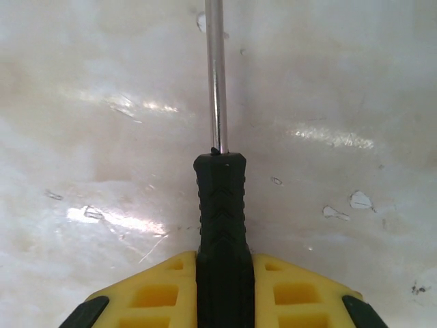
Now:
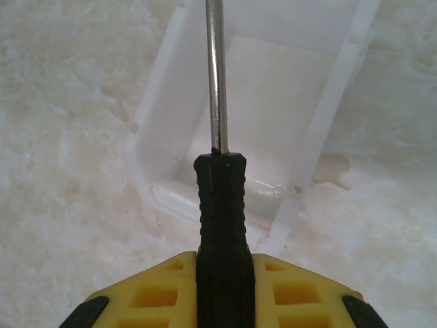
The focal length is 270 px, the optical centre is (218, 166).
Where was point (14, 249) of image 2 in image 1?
out of view
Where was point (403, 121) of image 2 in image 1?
out of view
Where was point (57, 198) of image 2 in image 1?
out of view
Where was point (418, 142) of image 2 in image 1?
out of view
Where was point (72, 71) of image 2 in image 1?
out of view
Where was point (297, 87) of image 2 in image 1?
out of view
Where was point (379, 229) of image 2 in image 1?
out of view
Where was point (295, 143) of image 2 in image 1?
out of view
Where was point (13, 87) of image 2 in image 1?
out of view
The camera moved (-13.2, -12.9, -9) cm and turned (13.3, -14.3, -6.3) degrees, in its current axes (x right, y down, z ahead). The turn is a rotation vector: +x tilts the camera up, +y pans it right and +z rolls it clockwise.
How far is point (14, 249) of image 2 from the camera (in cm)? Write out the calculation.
Same point in image 1: out of view, so can't triangulate
Depth ≈ 30.8 cm
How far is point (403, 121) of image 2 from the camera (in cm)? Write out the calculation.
Same point in image 1: out of view, so can't triangulate
Depth ≈ 20.2 cm
